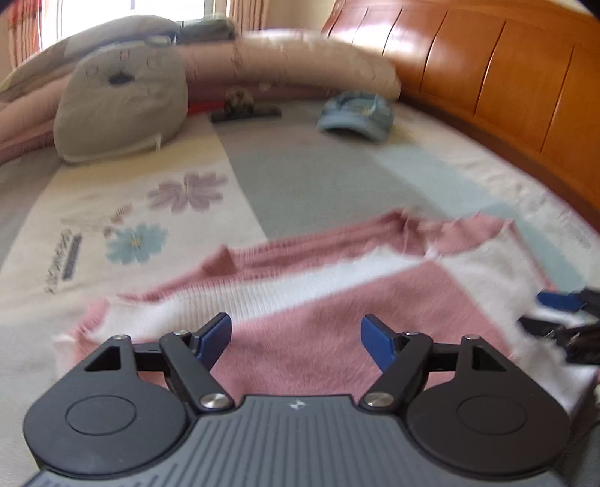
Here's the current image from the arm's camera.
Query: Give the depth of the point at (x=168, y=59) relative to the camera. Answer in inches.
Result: 17.7
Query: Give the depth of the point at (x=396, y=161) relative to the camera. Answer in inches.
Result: 17.9
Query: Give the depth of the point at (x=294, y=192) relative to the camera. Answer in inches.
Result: 13.5
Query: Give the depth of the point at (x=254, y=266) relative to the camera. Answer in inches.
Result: 9.3
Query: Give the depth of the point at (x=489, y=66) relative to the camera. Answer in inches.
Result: 21.7
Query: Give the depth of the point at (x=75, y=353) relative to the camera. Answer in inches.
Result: 5.3
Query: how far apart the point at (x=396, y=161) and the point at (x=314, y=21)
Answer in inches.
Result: 74.4
